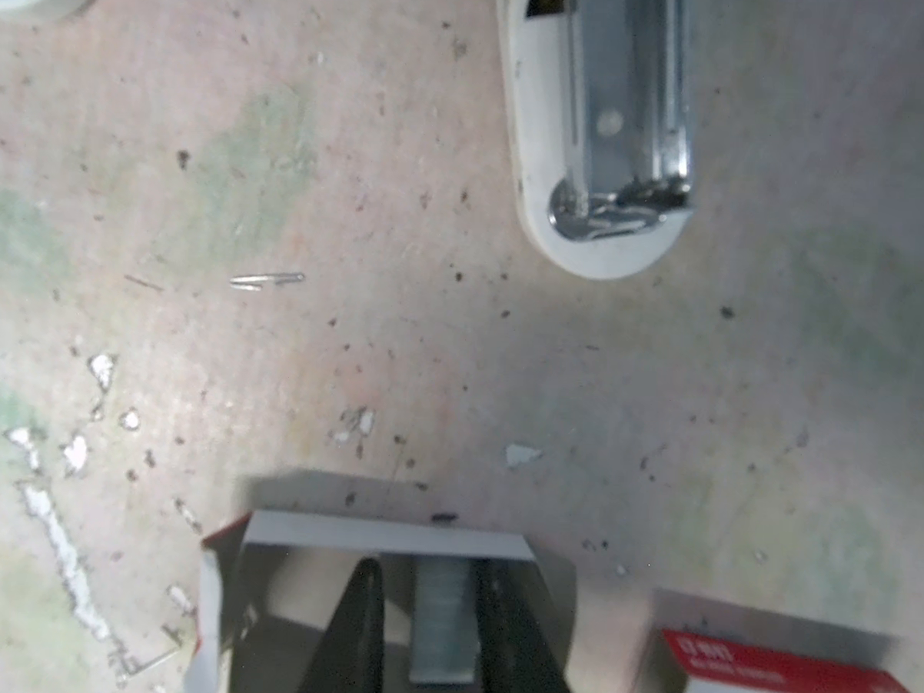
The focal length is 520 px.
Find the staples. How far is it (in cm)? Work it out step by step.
Pixel: (443, 630)
Opposite edges: (443, 685), (447, 556)
Apparent span = sqrt((447 - 443)**2 + (685 - 556)**2) = 129 px
Real span ~ 2.2 cm
Depth = focal length * real span / apparent span = 520 * 2.2 / 129 = 8.9 cm
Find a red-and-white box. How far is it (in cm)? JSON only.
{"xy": [790, 685], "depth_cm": 9.6}
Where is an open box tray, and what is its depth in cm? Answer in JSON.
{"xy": [382, 534], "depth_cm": 9.5}
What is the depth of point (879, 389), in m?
0.099
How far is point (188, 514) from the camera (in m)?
0.097
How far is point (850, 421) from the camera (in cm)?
9.9
